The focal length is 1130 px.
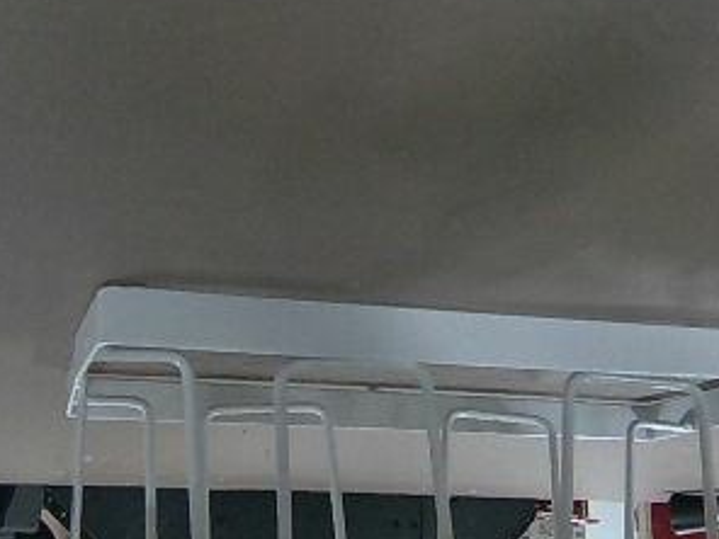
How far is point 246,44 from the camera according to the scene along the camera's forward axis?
0.496 ft

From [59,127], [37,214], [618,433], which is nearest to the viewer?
[59,127]

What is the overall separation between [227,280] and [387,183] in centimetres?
7.4

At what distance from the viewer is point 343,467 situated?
672mm

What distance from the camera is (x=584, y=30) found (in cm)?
14.8

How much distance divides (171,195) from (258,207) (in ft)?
0.055

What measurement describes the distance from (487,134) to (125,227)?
81mm

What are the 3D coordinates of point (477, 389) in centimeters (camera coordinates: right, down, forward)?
(4.3, 4.4, 41.4)

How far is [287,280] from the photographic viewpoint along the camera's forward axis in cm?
26.4

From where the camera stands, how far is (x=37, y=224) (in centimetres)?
22.3

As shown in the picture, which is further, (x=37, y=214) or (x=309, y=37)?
(x=37, y=214)

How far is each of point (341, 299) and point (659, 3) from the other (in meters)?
0.151

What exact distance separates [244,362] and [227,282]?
101mm

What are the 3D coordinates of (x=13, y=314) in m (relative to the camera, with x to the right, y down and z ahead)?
(-0.091, 0.012, 0.295)

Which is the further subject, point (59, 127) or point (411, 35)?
point (59, 127)

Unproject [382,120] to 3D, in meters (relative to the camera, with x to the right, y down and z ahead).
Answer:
(0.004, -0.023, 0.175)

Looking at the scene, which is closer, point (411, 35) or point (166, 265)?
point (411, 35)

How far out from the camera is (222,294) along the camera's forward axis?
10.81 inches

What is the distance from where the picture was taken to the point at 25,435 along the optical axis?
21.00 inches

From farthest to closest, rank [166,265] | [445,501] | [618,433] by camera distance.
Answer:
[618,433]
[445,501]
[166,265]

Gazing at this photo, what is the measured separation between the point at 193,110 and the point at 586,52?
0.058m

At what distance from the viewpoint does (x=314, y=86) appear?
0.163 m

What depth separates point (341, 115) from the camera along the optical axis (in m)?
0.173
